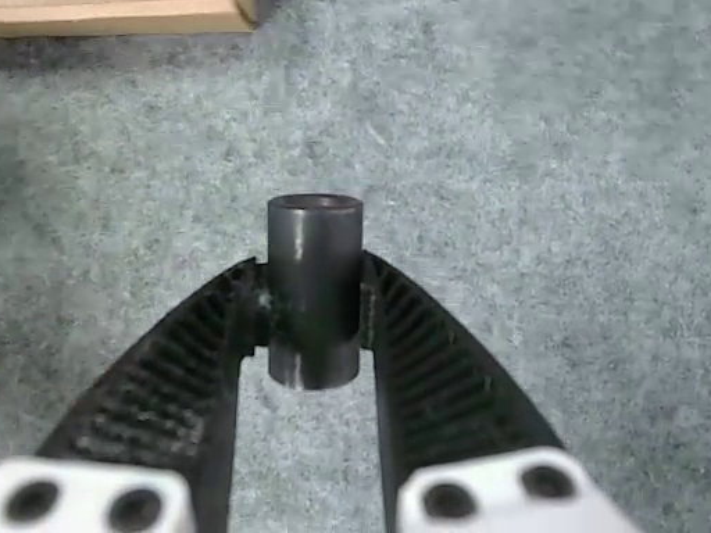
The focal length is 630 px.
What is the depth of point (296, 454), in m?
0.275
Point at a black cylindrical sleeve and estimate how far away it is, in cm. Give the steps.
Location: (314, 263)
Endpoints: (313, 193), (313, 389)
Span in the image = 389 - 193 = 196 px
Physical span: about 3.9 cm
Depth = focal length * physical span / span in the image = 630 * 3.9 / 196 = 12.5 cm
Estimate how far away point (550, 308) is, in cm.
26.3
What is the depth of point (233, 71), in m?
0.256
